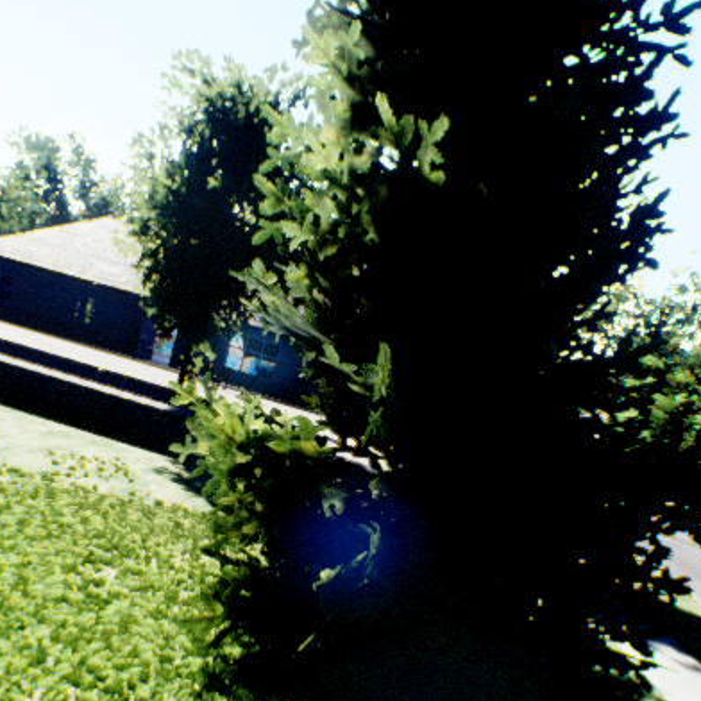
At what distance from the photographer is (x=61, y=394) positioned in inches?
433

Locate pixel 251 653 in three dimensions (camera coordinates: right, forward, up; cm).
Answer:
(-80, 424, -244)

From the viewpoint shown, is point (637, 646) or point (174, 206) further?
point (174, 206)

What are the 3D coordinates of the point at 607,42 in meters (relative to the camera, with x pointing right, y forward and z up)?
(2.20, 5.73, 2.63)

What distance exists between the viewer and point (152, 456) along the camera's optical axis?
9970 millimetres

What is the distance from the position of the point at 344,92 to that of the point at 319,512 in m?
3.69

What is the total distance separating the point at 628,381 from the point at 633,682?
46.7m

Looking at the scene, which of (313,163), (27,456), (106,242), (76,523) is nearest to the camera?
(313,163)

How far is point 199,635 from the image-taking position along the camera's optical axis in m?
3.96

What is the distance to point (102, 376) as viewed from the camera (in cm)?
2135

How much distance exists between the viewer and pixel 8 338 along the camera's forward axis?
71.7 ft

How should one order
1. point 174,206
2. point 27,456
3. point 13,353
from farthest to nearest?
point 13,353, point 174,206, point 27,456

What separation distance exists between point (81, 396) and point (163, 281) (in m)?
2.92

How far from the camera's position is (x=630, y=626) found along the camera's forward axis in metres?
4.25

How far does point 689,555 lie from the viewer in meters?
17.1

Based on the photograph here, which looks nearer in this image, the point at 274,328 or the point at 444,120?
the point at 444,120

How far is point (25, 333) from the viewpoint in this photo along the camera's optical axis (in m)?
27.0

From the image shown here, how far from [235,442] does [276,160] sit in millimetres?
3109

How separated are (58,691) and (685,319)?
69215mm

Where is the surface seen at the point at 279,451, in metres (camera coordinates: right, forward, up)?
(-0.58, 4.47, -0.82)

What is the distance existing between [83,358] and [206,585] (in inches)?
805

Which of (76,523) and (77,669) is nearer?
(77,669)

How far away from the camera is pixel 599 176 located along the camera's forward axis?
5561mm
